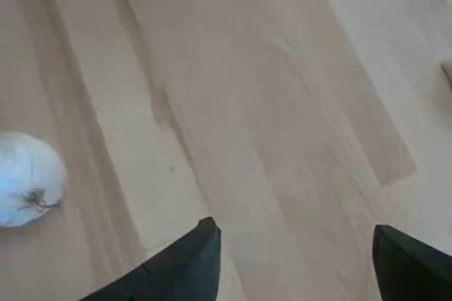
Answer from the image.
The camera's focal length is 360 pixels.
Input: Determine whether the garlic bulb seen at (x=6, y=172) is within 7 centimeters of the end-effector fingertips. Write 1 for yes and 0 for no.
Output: 0
